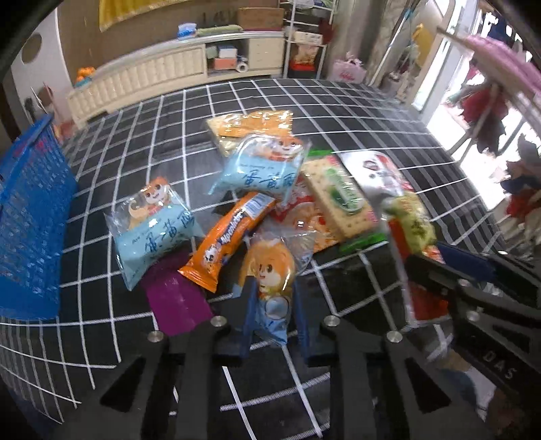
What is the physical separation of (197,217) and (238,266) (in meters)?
0.069

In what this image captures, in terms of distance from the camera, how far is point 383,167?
0.133 m

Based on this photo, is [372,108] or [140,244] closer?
[140,244]

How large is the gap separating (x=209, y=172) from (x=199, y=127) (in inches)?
4.29

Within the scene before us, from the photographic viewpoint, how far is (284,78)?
4.462 feet

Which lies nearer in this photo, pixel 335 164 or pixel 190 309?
pixel 190 309

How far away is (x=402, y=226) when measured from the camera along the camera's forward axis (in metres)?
0.116

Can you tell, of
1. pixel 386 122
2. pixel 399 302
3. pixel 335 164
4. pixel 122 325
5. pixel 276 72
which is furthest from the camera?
pixel 276 72

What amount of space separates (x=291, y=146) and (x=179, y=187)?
135 mm

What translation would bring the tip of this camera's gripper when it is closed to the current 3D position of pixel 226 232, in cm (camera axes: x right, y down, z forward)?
(-3.8, -3.0, 3.5)

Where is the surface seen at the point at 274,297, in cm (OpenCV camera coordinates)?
(0.1, 3.9, 11.1)

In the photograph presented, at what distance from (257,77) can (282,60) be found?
244 millimetres

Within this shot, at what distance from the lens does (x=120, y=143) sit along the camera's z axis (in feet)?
0.860

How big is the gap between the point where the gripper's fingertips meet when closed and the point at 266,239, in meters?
0.027

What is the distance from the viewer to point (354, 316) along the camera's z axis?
0.165 meters

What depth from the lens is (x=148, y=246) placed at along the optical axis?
0.146m

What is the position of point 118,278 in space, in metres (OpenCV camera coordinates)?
(-0.157, 0.052, 0.161)

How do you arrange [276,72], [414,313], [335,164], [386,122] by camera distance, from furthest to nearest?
[276,72], [386,122], [335,164], [414,313]

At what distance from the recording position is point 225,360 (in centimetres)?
6.3

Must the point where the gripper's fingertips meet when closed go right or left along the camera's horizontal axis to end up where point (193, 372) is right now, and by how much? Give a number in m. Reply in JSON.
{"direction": "left", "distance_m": 0.024}

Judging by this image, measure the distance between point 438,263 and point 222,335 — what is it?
0.387 feet

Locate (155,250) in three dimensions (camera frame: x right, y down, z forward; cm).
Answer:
(-9.6, 1.9, 14.8)

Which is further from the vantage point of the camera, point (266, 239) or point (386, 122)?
point (386, 122)

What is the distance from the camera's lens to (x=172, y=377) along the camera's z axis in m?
0.056

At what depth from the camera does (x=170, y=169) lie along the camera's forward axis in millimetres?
235

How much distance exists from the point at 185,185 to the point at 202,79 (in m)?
1.461

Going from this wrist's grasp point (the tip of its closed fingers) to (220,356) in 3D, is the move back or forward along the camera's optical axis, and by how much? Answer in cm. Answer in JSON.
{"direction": "back", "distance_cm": 6.9}
